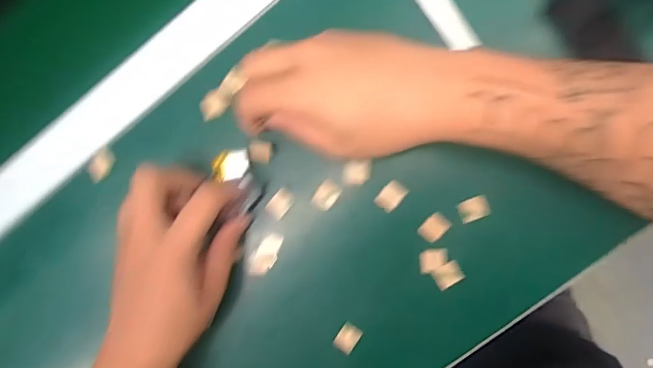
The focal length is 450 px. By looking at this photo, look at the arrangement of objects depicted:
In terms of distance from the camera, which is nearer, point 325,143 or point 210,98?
point 325,143

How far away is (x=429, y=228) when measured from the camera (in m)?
0.339

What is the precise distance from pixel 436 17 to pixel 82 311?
61.6 cm

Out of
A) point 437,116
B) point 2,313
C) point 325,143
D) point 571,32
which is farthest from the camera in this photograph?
point 2,313

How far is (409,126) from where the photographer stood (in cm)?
26.0

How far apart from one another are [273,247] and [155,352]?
10.8cm

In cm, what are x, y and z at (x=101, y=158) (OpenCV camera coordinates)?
(-18.2, -2.0, 36.7)

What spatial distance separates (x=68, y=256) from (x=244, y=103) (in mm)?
377

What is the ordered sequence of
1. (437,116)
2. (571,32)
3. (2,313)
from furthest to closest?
(2,313), (571,32), (437,116)

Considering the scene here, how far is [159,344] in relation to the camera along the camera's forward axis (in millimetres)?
305

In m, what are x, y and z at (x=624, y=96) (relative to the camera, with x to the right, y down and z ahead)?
(0.165, -0.048, 0.251)

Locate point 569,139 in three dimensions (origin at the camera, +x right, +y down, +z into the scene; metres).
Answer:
(0.137, -0.025, 0.256)

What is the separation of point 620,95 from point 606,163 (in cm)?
3.9

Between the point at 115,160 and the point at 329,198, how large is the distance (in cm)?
17.6

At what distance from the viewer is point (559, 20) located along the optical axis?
0.319m

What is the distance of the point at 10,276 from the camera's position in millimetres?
480

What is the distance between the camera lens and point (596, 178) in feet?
0.894

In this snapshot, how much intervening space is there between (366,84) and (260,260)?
0.172m

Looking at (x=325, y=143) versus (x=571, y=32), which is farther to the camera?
(x=571, y=32)

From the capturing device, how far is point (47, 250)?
1.646ft

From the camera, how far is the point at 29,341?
0.601 meters

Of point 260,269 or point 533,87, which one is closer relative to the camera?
point 533,87

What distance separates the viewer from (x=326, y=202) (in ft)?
1.142
